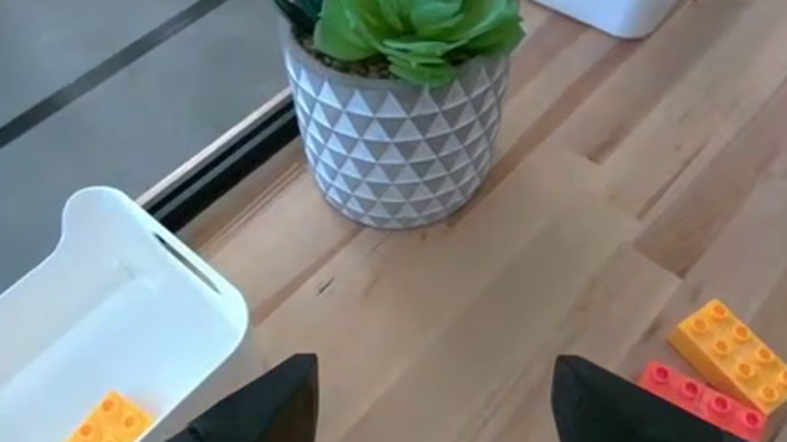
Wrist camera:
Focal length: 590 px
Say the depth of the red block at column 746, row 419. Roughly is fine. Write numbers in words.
twelve inches
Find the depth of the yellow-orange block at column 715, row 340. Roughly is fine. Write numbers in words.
thirteen inches
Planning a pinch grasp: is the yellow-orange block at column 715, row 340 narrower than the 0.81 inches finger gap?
no
